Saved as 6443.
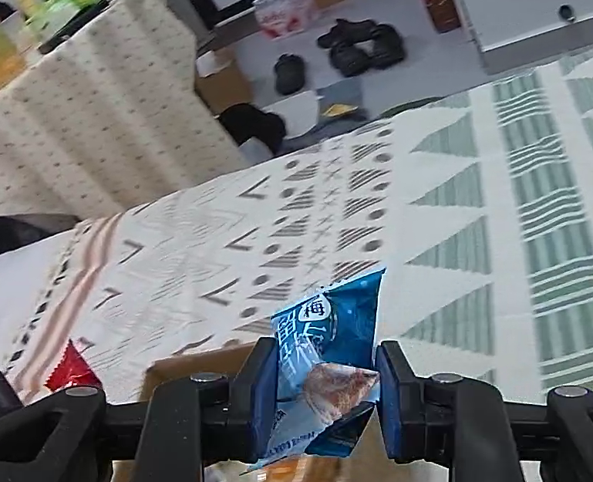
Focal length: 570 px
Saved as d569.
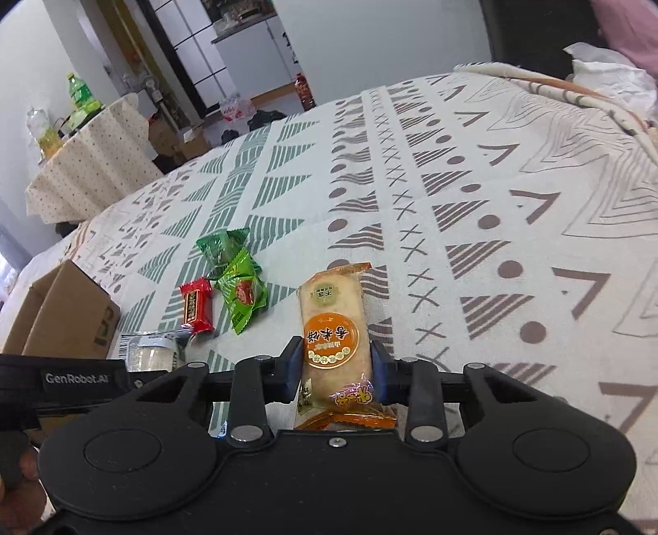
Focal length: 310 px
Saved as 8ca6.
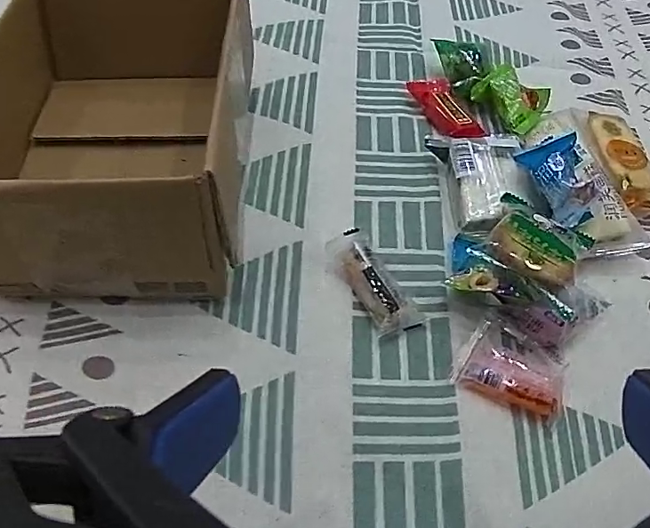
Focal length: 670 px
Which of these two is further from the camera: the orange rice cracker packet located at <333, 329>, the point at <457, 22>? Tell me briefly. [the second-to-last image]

The more distant is the point at <457, 22>.

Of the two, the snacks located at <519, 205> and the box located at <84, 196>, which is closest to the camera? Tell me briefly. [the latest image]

The closer one is the box.

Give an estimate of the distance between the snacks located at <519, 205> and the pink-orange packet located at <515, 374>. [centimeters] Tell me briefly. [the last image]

It comes to 10.1 cm.

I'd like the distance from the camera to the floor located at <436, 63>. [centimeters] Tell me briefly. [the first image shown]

Roughly 169.1 cm from the viewpoint.

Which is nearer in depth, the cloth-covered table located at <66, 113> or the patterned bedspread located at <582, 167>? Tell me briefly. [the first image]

The patterned bedspread sits closer.

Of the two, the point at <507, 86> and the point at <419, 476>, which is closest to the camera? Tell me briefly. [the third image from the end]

The point at <419, 476> is in front.

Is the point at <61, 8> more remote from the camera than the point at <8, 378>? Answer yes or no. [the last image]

yes

